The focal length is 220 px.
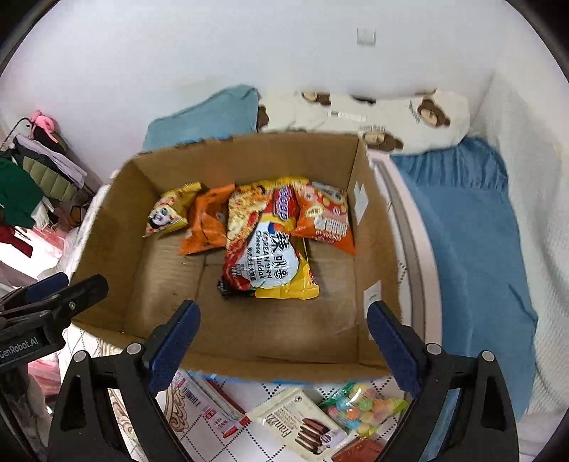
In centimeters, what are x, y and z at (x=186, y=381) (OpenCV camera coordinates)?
(-12.9, 18.9, 22.3)

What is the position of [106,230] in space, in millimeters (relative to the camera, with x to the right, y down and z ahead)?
(-242, -12, 227)

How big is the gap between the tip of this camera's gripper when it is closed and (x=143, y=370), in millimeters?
91

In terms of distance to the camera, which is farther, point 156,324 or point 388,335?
point 156,324

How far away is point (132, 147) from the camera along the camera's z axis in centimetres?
115.5

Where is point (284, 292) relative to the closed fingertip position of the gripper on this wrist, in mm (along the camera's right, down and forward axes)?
(0, 22, 103)

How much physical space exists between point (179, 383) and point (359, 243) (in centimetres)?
29.6

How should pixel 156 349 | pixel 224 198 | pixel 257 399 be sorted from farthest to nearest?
pixel 224 198, pixel 257 399, pixel 156 349

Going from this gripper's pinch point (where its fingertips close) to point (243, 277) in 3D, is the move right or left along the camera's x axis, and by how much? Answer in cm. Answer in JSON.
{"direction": "left", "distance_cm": 4.5}

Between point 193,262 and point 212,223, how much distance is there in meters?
0.061

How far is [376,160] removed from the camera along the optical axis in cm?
36.3

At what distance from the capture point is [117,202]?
0.804 feet

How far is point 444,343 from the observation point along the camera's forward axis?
0.192m

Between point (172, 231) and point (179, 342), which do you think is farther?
point (172, 231)

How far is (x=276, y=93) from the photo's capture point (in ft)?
2.906

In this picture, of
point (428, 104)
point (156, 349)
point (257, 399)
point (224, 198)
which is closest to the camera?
point (156, 349)

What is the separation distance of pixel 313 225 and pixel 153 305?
0.237 m

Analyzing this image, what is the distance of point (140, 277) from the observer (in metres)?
0.274

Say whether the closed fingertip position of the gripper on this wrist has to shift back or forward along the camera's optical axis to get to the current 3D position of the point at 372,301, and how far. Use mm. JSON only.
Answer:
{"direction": "forward", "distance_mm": 58}

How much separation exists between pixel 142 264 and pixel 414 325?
384 millimetres

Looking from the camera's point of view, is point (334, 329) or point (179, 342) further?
point (334, 329)

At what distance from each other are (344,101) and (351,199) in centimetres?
81.3

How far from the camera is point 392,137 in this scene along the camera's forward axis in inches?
28.42

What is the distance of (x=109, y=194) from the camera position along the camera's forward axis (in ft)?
0.752

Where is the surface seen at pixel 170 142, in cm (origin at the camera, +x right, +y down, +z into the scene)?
(-57.9, -49.7, 93.6)

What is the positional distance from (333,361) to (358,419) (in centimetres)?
8.7

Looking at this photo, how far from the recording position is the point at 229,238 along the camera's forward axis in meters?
0.255
